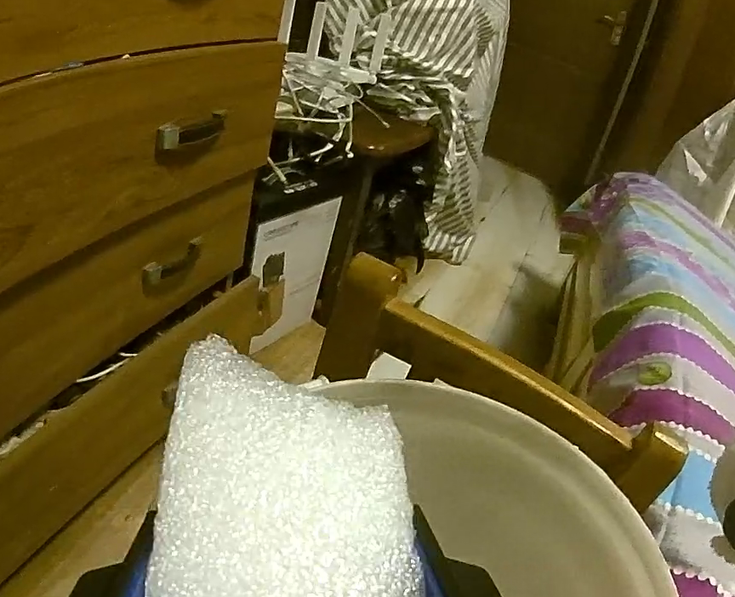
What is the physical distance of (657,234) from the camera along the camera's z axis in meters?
0.756

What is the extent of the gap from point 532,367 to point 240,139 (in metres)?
0.898

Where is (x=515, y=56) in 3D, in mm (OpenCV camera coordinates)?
(745, -1200, 2304)

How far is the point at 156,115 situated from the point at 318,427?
47.1cm

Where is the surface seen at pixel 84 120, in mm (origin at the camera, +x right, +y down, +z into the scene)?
(-238, -170, 396)

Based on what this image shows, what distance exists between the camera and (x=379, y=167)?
1.006 metres

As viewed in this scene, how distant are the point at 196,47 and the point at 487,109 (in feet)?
4.544

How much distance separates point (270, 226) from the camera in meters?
0.831

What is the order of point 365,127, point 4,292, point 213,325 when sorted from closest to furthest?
point 4,292 → point 213,325 → point 365,127

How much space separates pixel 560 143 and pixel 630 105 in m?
0.530

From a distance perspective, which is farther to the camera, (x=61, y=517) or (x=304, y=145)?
(x=304, y=145)

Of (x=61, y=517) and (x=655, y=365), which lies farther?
(x=61, y=517)

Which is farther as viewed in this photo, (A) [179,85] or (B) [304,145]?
(B) [304,145]

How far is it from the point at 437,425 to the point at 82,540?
60.5 cm

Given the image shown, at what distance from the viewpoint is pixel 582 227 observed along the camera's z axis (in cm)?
123.6

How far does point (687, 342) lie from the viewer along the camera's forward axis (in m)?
0.468

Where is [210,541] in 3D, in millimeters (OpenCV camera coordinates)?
(-28, 44, 84)

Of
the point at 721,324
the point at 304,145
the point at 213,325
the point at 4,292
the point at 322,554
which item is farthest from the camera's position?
the point at 304,145

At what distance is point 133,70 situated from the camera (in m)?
0.423

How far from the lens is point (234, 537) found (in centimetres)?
8.6

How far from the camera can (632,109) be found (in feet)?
6.120

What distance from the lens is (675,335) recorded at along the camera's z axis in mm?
474

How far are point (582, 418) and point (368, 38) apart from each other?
1.015 metres
